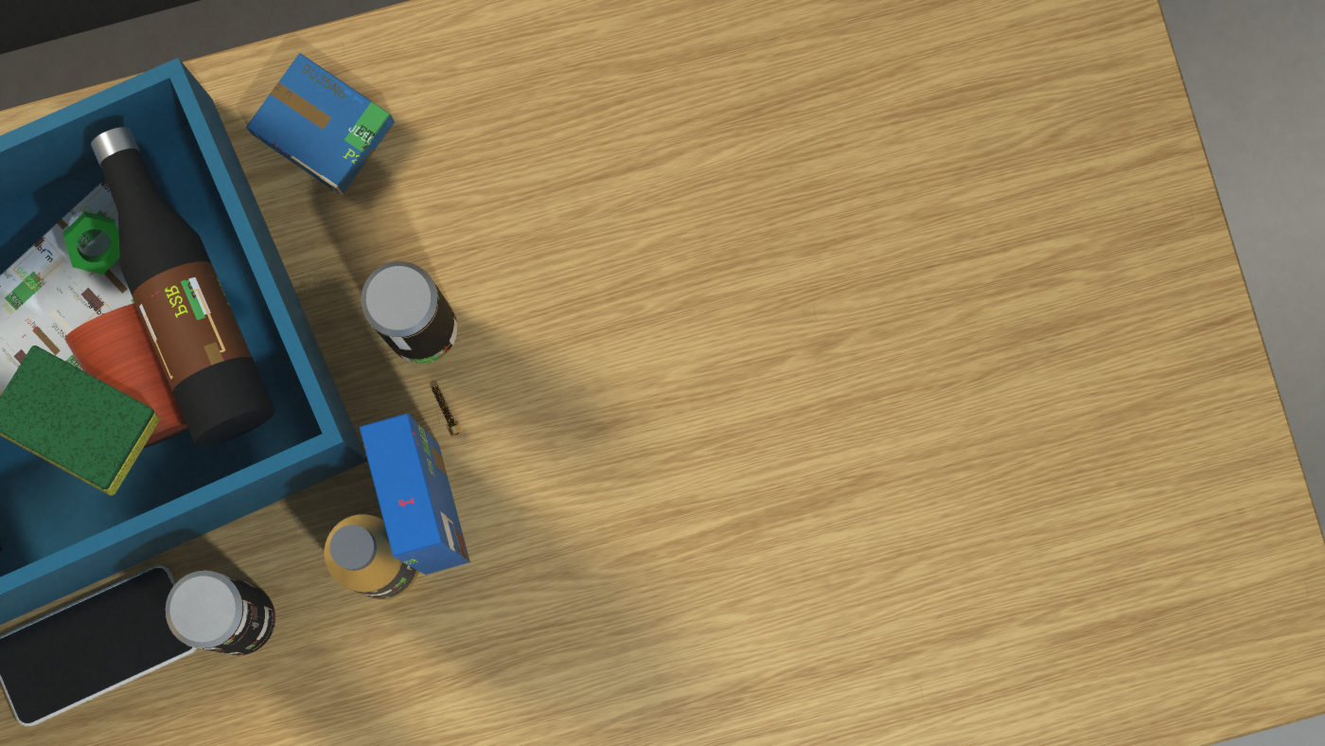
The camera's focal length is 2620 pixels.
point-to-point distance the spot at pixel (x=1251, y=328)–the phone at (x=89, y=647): 2.9 feet
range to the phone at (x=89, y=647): 6.3 feet
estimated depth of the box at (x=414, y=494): 5.7 feet
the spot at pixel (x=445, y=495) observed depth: 6.1 feet
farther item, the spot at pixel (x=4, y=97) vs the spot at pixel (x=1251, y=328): The spot at pixel (x=4, y=97)
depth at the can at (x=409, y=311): 5.9 feet
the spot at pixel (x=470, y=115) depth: 6.5 feet
